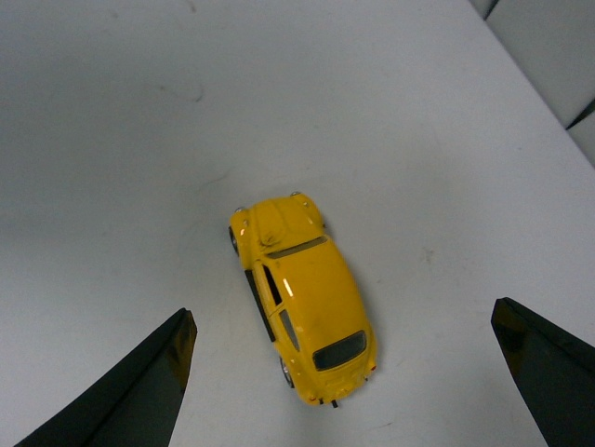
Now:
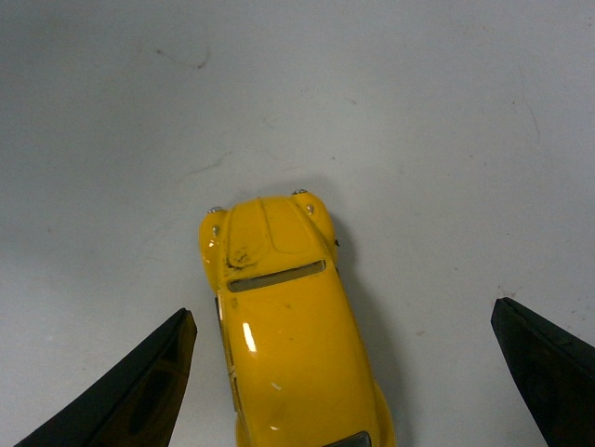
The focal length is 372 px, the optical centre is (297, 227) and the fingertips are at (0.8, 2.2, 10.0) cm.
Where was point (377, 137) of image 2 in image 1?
[335, 151]
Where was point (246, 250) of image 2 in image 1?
[272, 233]
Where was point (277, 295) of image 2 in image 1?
[303, 257]
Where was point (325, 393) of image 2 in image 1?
[341, 313]
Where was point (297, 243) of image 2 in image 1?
[303, 227]
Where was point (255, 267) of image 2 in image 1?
[280, 244]
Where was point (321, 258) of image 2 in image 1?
[320, 235]
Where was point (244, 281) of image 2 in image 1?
[276, 253]
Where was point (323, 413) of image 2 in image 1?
[341, 324]
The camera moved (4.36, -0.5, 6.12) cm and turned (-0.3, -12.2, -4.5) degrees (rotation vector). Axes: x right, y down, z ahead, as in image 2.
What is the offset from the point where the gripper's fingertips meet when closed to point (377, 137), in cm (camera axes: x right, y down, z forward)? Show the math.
Same point in image 1: (335, 151)
Lens distortion: small
Corrected for the turn = (335, 151) rotated by (0.3, 12.2, 4.5) degrees = (424, 152)
Disparity in x = 424 − 377 = 47 px
Pixels from centre = 424 − 297 = 127 px
Depth = (focal length × move right − pixels from centre × move ahead) ÷ disparity = (372 × 4.36 − 127 × 6.12) ÷ 47 = (1621.92 − 777.24) ÷ 47 = 844.68 ÷ 47 = 18.0 cm
Right of the camera = (x − centre x) × depth ÷ focal length = (377 − 297) × 18.0 ÷ 372 = 3.9 cm
Down from the camera = (y − centre y) × depth ÷ focal length = (137 − 227) × 18.0 ÷ 372 = -4.4 cm
Offset = (right, down, depth) − fingertips = (3.9, -4.4, 18.0) − (0.8, 2.2, 10.0) = (3.1, -6.6, 8.0) cm
Is that point where the fingertips would close? no
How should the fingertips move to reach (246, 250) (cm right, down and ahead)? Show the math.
Same point in image 1: (272, 233)
Lens distortion: small
Corrected for the turn = (272, 233) rotated by (0.3, 12.2, 4.5) degrees = (351, 232)
Disparity in x = 351 − 246 = 105 px
Pixels from centre = 351 − 297 = 54 px
Depth = (focal length × move right − pixels from centre × move ahead) ÷ disparity = (372 × 4.36 − 54 × 6.12) ÷ 105 = (1621.92 − 330.48) ÷ 105 = 1291.44 ÷ 105 = 12.3 cm
Right of the camera = (x − centre x) × depth ÷ focal length = (246 − 297) × 12.3 ÷ 372 = -1.7 cm
Down from the camera = (y − centre y) × depth ÷ focal length = (250 − 227) × 12.3 ÷ 372 = 0.8 cm
Offset = (right, down, depth) − fingertips = (-1.7, 0.8, 12.3) − (0.8, 2.2, 10.0) = (-2.5, -1.4, 2.3) cm
Is that point where the fingertips would close? no
